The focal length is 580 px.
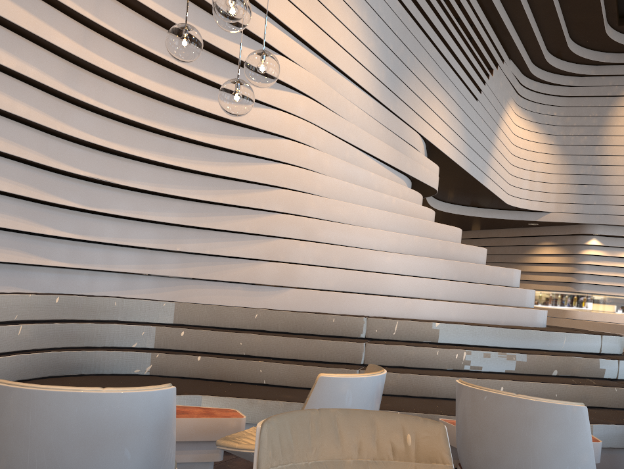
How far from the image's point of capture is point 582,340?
4922mm

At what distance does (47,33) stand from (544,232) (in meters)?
10.7

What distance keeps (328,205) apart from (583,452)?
2.79m

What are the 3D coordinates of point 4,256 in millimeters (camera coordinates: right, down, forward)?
(-1687, 122, 3151)

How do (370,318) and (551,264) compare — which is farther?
(551,264)

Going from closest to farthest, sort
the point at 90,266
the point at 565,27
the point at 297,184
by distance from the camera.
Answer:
the point at 90,266 → the point at 297,184 → the point at 565,27

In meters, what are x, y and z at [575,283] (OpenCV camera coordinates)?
(5.18, 0.98, 11.45)

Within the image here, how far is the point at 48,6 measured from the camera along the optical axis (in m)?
2.88

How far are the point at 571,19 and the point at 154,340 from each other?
8.91 m

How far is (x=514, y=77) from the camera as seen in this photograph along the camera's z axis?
10.4m

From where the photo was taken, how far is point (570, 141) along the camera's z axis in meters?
11.1

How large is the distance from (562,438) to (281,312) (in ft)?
8.01

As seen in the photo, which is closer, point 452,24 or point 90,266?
point 90,266

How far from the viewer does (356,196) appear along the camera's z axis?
4902 millimetres

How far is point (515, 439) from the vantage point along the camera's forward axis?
217cm

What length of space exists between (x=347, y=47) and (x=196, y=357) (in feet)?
9.21

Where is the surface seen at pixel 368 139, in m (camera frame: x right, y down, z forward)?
(0.51, -0.85, 5.33)

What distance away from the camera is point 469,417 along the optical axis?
7.64 ft

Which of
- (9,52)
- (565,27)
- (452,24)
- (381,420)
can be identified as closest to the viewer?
(381,420)

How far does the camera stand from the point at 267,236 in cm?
442

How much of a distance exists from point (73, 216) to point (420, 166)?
3894 millimetres

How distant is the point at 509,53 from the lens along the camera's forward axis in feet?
32.8

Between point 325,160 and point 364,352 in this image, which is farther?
point 325,160
